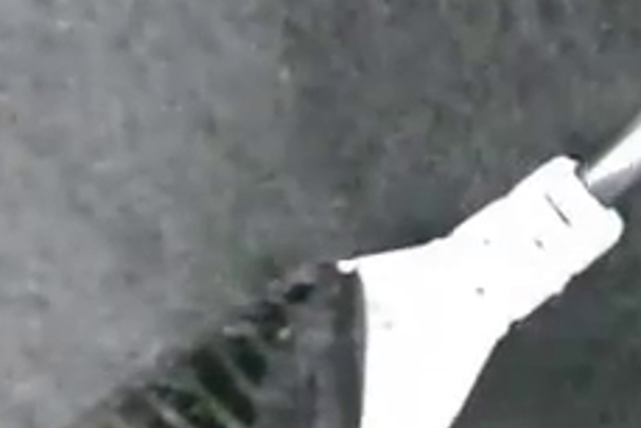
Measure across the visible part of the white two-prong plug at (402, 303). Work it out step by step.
Actual size ~ 1.8 cm
Opposite edges: (351, 260), (482, 370)
Size in pixels = sqrt((482 - 351)**2 + (370 - 260)**2) = 171 px
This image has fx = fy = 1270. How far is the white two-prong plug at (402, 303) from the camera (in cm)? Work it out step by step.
Depth = focal length * actual size / size in pixels = 1270 * 1.8 / 171 = 13.4 cm
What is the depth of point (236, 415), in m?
0.102
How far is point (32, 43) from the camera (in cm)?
11.8
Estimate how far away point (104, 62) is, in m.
0.119
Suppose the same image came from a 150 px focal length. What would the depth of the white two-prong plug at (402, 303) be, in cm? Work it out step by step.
Depth = focal length * actual size / size in pixels = 150 * 1.8 / 171 = 1.6 cm
